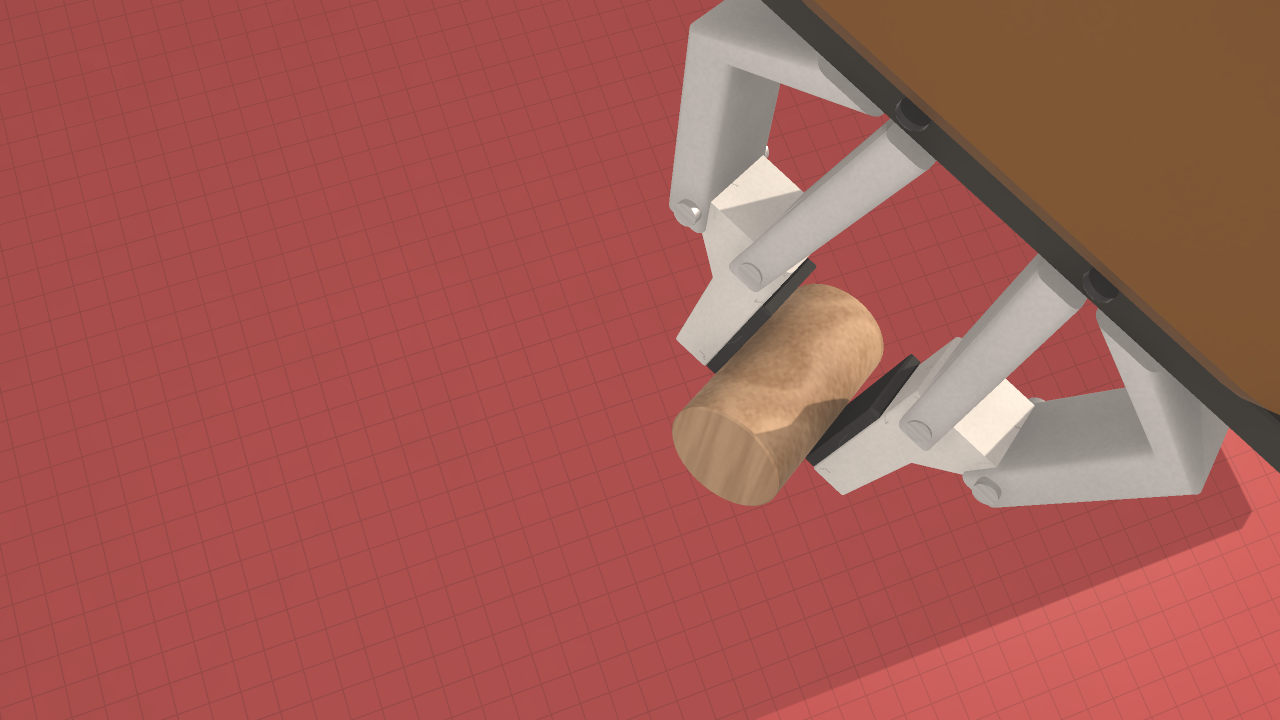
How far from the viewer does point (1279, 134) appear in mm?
116

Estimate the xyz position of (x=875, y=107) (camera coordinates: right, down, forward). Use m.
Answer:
(0.033, -0.036, 0.152)

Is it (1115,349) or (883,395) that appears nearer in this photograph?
(1115,349)

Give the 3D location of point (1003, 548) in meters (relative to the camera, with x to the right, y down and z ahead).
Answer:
(0.386, 0.200, 1.143)

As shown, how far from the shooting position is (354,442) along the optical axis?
111.4 cm

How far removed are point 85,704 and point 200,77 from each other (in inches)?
26.50

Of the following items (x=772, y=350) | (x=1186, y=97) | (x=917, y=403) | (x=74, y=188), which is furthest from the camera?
(x=74, y=188)

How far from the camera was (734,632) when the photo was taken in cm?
109.5

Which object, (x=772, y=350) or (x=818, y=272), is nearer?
(x=772, y=350)

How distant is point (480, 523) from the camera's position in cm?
110.3

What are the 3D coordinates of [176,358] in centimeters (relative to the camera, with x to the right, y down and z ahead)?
(-48.3, -0.2, 112.2)

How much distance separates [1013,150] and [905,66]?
0.057ft

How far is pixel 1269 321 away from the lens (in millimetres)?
130

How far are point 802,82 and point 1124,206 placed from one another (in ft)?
0.155

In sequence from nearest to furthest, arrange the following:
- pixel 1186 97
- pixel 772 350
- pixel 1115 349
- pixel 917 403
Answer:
pixel 1186 97 → pixel 1115 349 → pixel 917 403 → pixel 772 350

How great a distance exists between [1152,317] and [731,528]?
3.276 ft

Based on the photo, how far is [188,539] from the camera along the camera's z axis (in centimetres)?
107.4

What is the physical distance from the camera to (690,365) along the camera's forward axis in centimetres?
116.8

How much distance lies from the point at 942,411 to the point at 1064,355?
1.120m

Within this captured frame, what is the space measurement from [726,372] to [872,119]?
113.4cm

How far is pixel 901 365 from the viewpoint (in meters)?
0.197

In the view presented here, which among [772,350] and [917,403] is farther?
[772,350]

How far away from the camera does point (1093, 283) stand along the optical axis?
0.143 meters
